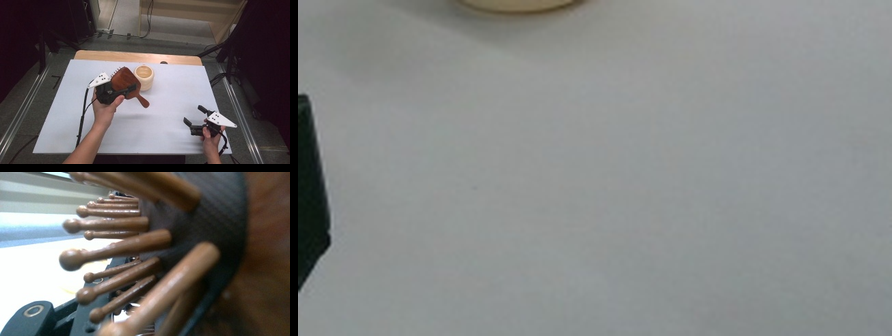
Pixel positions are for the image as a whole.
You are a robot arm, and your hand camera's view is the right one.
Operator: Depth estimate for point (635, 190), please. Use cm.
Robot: Roughly 21.6 cm.
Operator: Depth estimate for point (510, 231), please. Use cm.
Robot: Roughly 20.2 cm.
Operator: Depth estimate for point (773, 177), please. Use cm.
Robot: Roughly 22.1 cm.
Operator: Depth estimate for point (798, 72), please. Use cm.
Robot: Roughly 27.7 cm.
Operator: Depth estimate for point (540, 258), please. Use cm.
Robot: Roughly 19.2 cm.
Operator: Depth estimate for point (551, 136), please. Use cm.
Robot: Roughly 24.1 cm.
